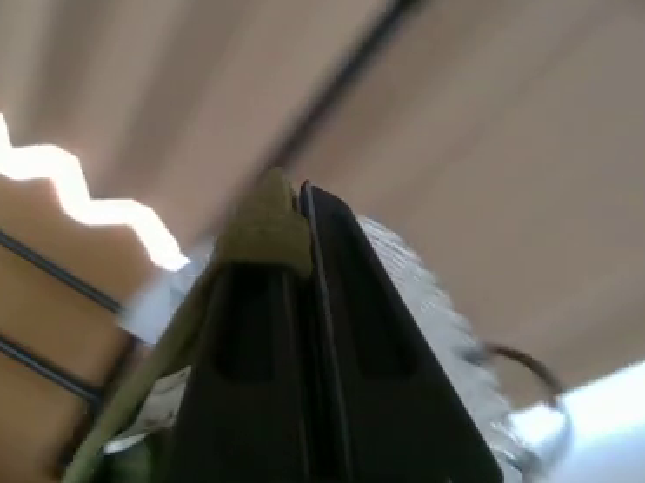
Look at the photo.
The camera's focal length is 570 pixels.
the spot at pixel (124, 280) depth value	99.2 cm
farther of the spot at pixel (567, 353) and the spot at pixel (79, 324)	the spot at pixel (567, 353)
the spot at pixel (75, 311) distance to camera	90.7 cm
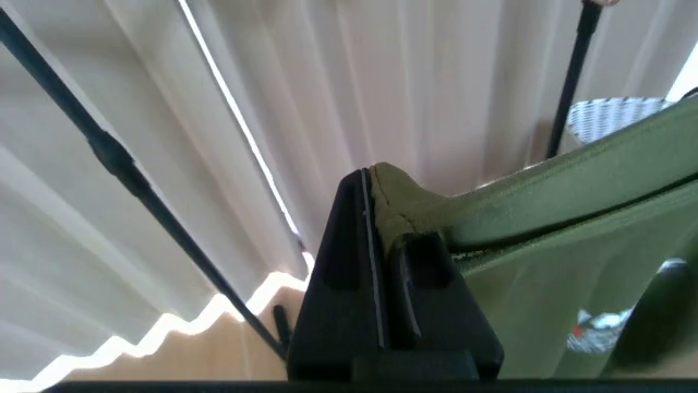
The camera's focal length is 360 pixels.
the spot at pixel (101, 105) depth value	67.0 cm
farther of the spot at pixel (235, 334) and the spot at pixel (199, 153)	the spot at pixel (235, 334)
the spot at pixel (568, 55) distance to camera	100.1 cm
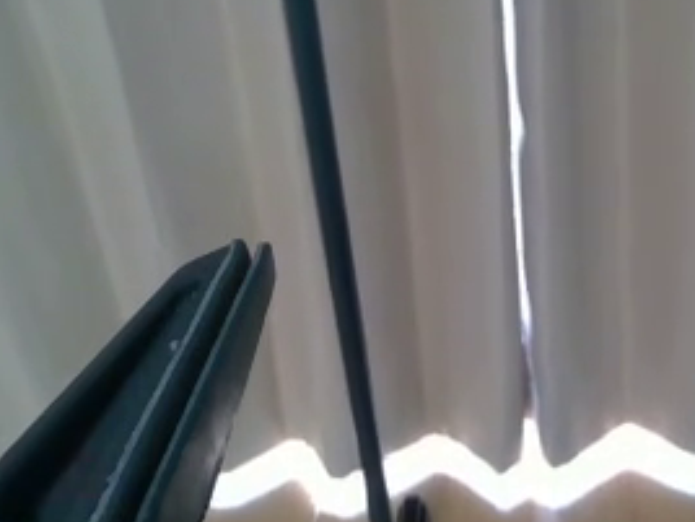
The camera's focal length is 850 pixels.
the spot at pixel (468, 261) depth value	101.1 cm
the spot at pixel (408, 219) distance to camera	98.5 cm
